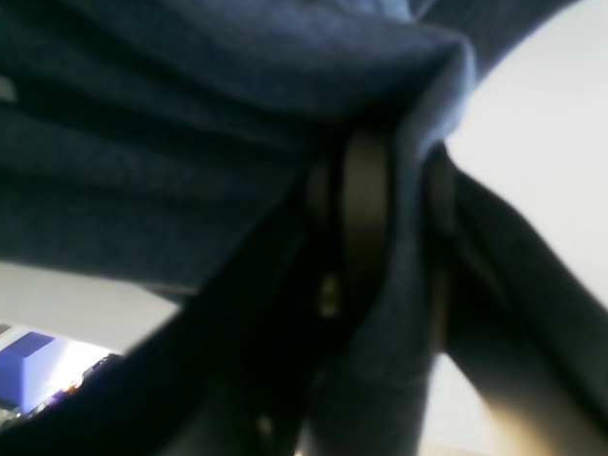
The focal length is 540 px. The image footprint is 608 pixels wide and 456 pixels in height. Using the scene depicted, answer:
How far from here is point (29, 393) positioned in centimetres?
35.8

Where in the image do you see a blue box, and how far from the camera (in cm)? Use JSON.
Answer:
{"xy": [16, 373], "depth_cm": 35.4}

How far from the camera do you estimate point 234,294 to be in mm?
78

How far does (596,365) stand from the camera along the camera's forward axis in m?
0.06

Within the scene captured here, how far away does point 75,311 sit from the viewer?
0.19m

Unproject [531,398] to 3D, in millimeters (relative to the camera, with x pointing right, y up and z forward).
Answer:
(30, -22, 67)

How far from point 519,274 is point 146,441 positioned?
0.166 feet

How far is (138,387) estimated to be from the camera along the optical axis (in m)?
0.06

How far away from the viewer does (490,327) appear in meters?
0.08

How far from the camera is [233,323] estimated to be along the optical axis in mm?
72

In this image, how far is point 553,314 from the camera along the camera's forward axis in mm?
66

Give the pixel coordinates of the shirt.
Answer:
(359,76)

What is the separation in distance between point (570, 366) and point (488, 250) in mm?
25

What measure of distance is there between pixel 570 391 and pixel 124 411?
47mm

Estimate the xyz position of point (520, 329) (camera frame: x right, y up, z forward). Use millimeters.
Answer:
(28, -13, 66)
